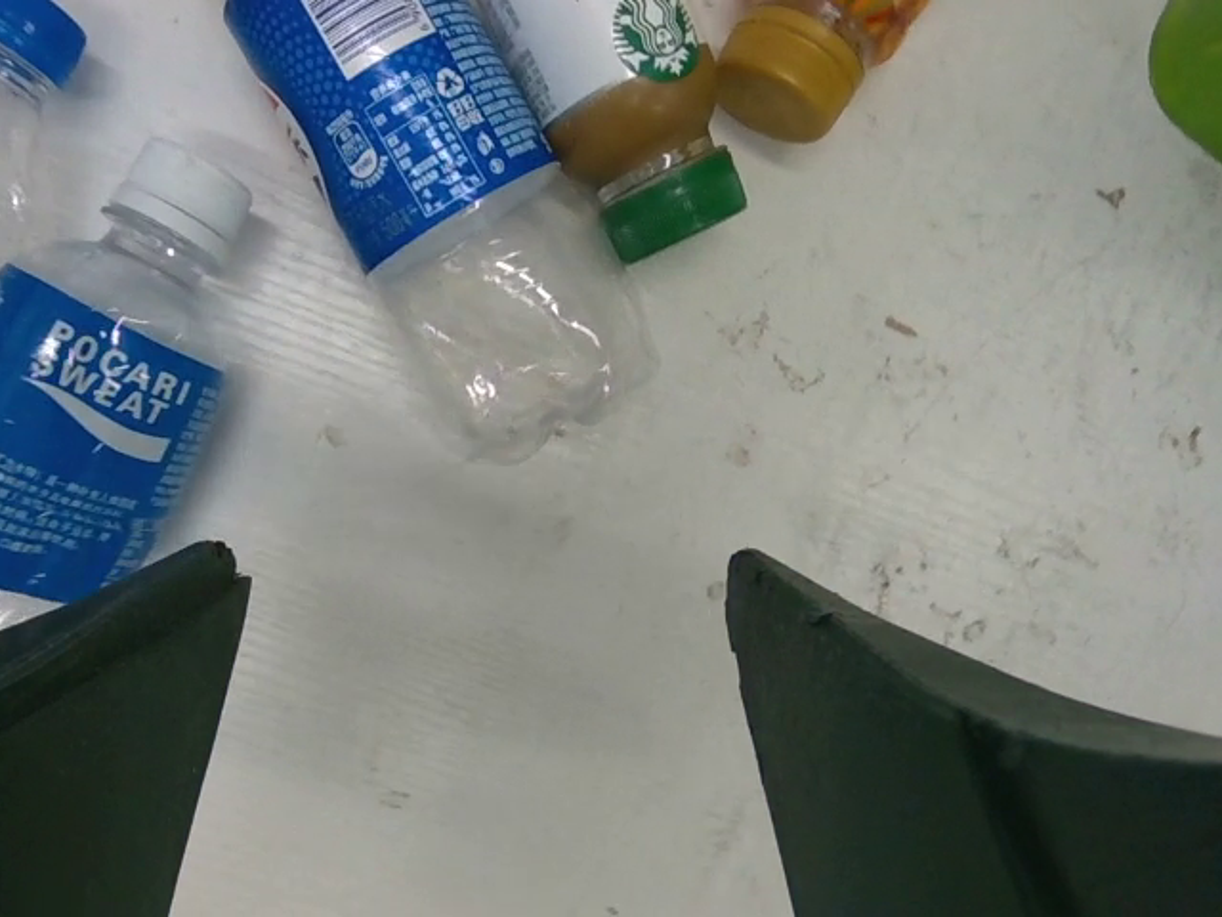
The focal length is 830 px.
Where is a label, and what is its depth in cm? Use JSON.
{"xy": [31, 476], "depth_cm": 18.9}
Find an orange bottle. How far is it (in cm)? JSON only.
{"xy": [806, 46], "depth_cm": 22.6}
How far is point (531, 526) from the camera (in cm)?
26.9
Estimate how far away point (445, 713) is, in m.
0.270
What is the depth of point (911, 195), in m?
0.277
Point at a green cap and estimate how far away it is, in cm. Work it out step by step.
Position in the image: (694, 195)
Edges: (609, 238), (737, 174)
Size in the image = √((737 - 609)² + (238 - 174)²) = 143 px
Physical size ≈ 3.8 cm
Distance = focal length · physical size / size in the image = 830 · 3.8 / 143 = 22.1 cm
